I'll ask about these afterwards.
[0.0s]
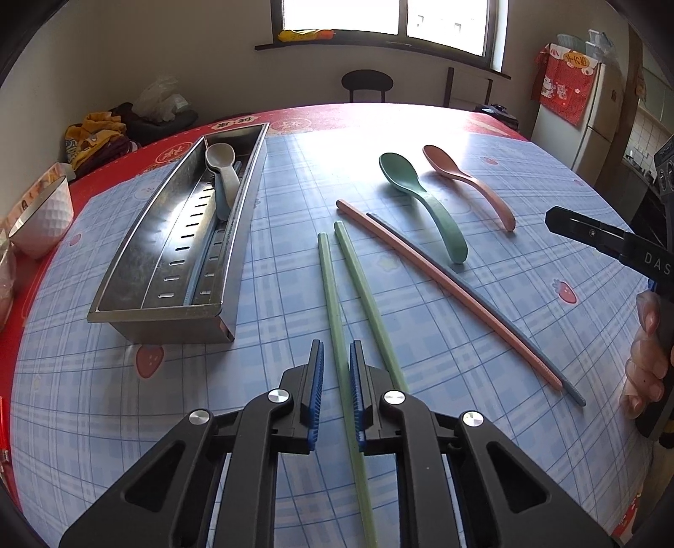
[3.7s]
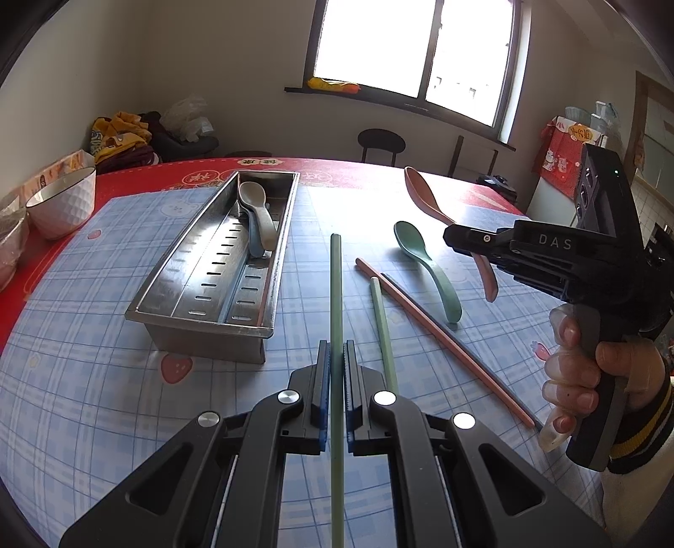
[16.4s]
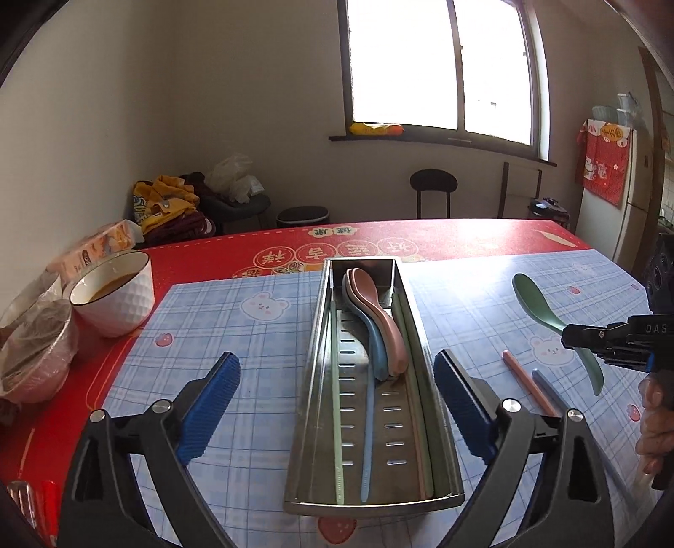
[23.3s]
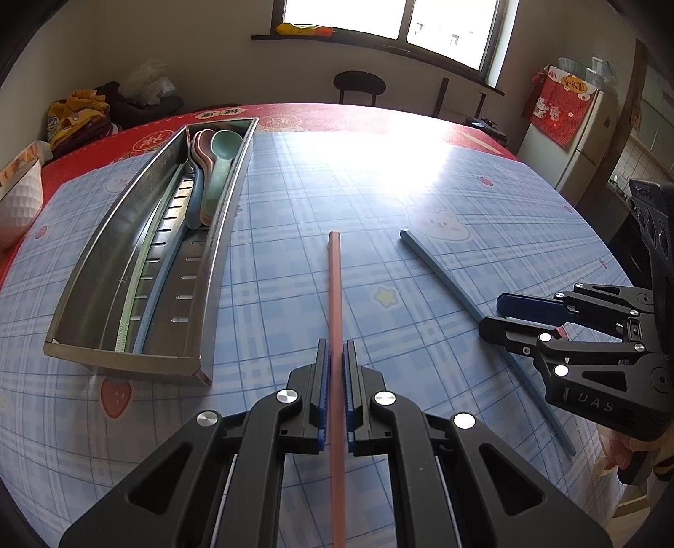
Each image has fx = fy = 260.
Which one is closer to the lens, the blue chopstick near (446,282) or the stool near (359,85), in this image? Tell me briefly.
The nearer one is the blue chopstick.

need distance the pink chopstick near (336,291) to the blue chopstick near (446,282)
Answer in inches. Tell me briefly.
About 3.2 inches, straight-line.

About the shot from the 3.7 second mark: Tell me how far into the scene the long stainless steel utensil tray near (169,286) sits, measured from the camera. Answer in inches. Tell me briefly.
Estimated at 6.7 inches.

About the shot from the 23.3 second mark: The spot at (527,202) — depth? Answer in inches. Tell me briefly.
Its depth is about 12.3 inches.

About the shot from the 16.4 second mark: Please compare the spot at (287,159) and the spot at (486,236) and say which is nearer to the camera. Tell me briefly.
Looks like the spot at (486,236).

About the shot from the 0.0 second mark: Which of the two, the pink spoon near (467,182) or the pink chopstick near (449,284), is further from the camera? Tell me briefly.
The pink spoon, it's more distant.

